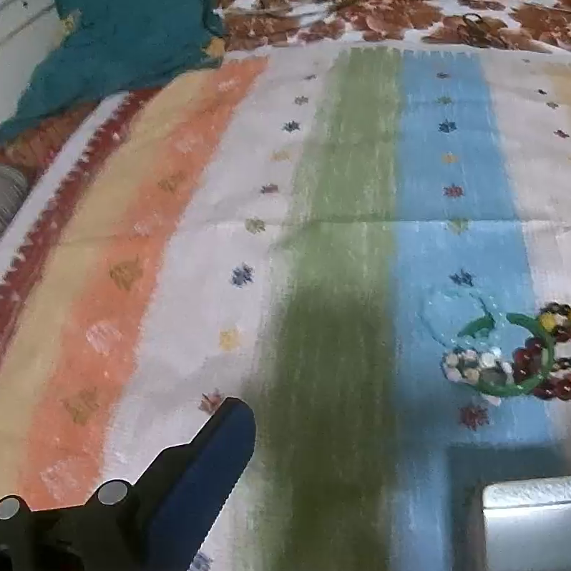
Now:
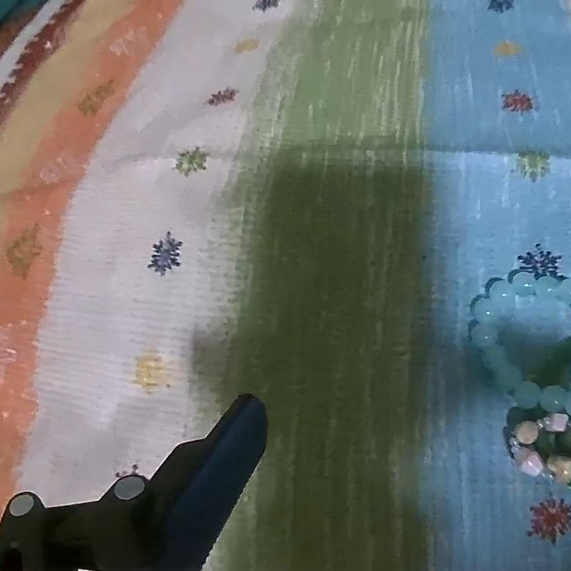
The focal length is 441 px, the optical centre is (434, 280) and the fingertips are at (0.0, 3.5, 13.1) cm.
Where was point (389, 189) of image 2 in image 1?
[374, 242]
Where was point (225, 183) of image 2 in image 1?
[278, 238]
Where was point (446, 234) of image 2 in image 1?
[405, 264]
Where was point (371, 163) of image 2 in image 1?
[364, 229]
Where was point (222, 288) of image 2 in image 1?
[278, 292]
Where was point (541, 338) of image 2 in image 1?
[462, 318]
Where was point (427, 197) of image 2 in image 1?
[395, 246]
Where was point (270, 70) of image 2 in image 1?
[298, 173]
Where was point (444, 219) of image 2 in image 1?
[404, 257]
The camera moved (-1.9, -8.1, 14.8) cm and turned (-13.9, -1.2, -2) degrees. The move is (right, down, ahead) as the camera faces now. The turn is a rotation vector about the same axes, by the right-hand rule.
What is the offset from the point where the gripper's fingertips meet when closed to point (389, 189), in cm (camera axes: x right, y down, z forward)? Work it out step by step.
Match in image 1: (374, 242)
Lens distortion: small
Without the rotation = (374, 242) rotated by (13.9, 1.2, 2) degrees = (384, 128)
Disparity in y = 128 - 189 = -61 px
Pixels from centre = 128 - 280 = -152 px
Depth = (focal length × move down - pixels from centre × move ahead) / disparity = (441 × (-8.1) - (-152) × 14.8) / (-61) = (-3572.1 - (-2249.6)) / (-61) = -1322.5 / (-61) = 21.7 cm
Right of the camera = (x - centre x) × depth / focal length = (389 - 434) × 21.7 / 441 = -2.2 cm
Down from the camera = (y - centre y) × depth / focal length = (189 - 280) × 21.7 / 441 = -4.5 cm
From the fingertips = (right, down, depth) - fingertips = (-2.2, -4.5, 21.7) - (0.0, 3.5, 13.1) = (-2.2, -8.0, 8.6) cm
Would closing now pinch that exact spot? no
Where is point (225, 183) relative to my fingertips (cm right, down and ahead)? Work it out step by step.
Match in image 1: (278, 238)
Lens distortion: too large to triangulate
Estimated depth ≈ 21.2 cm
Right of the camera ≈ -11.1 cm
Down from the camera ≈ -5.2 cm
From the fingertips = (right, down, depth) - fingertips = (-11.1, -5.2, 21.2) - (0.0, 3.5, 13.1) = (-11.1, -8.7, 8.1) cm
Would closing now pinch that exact spot? no
